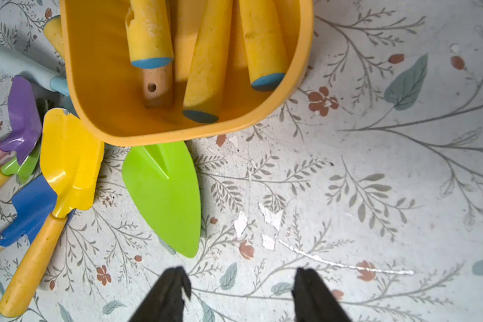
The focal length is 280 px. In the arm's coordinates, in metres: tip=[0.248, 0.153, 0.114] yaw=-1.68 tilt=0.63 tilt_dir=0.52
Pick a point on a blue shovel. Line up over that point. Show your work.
Blue shovel: pixel (34, 199)
Spot straight below the gripper: (304, 207)
Offset right in the picture ≈ -0.290 m
Offset up in the picture ≈ -0.020 m (measured parallel to the ground, though from here the point appears above the landing spot)
Picture right, in the arm's axes = (cos(yaw), sin(yaw)) = (cos(-1.68), sin(-1.68)) = (-0.109, -0.994)
Picture up, in the arm's axes = (-sin(yaw), cos(yaw)) = (0.994, -0.109)
Move = offset right × picture right + offset up × picture up = -0.290 × (-0.109, -0.994) + (-0.020) × (0.994, -0.109) = (0.012, 0.290) m
Goal = tip + move = (0.248, 0.153) + (0.012, 0.290) = (0.260, 0.443) m
Distance to move = √(0.012² + 0.290²) = 0.290 m
Lined up already (within 0.02 m)? 0.290 ≥ 0.02, so no
